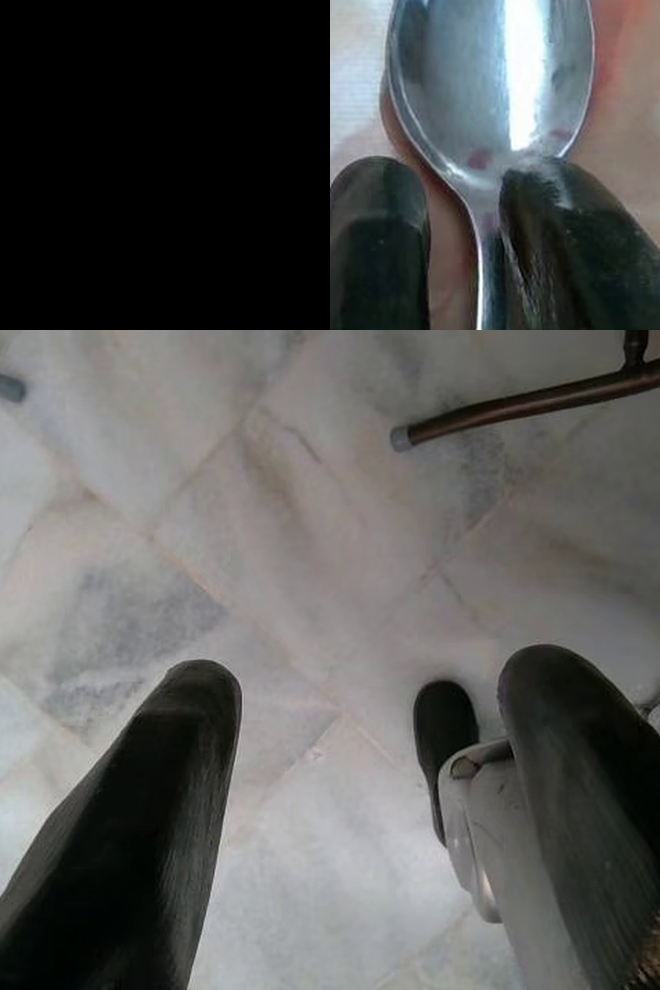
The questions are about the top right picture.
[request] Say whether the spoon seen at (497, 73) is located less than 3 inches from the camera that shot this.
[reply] no
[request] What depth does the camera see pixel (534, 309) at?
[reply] 8.5 centimeters from the camera.
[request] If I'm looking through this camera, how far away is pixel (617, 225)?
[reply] The depth is 7.7 centimeters.
